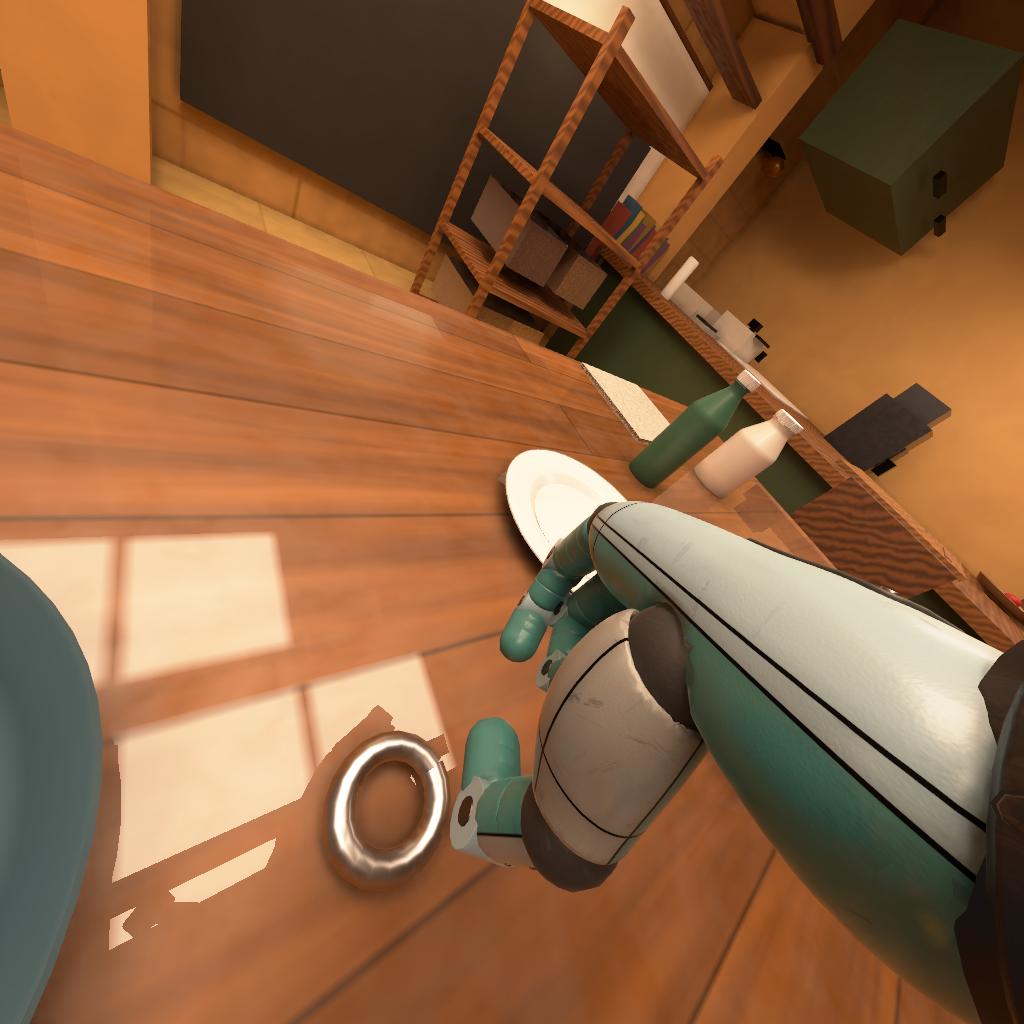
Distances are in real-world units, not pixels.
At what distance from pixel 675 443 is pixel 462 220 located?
2842 millimetres

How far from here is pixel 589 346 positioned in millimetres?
2877

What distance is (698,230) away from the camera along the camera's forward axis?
361.8 cm

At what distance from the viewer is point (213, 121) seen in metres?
1.927

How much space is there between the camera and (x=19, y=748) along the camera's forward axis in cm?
14.8

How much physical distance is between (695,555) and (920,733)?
0.046 m

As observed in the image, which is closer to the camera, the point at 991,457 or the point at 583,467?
the point at 583,467

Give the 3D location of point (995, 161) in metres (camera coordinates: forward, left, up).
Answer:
(2.495, -3.129, 2.268)

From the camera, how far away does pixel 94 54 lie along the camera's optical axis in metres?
1.360

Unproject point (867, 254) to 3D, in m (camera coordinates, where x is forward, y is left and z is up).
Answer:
(3.141, -2.897, 2.098)

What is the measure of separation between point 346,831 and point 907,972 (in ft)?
0.730

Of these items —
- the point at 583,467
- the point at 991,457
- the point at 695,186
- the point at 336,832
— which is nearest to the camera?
the point at 336,832

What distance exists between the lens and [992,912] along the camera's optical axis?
0.037m

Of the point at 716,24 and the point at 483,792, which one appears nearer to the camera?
the point at 483,792

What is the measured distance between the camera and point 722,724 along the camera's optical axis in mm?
63

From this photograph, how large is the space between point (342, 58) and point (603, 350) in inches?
80.09

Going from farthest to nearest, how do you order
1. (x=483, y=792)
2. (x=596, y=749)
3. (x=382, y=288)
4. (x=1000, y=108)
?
(x=1000, y=108) → (x=382, y=288) → (x=483, y=792) → (x=596, y=749)

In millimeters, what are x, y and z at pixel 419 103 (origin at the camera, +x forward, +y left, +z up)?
(2122, 509, 2249)

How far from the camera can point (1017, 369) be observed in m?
2.590

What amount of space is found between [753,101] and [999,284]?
2105 mm

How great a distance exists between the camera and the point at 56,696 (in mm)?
149

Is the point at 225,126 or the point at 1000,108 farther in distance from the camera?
the point at 1000,108

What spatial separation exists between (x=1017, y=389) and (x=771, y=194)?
101.54 inches
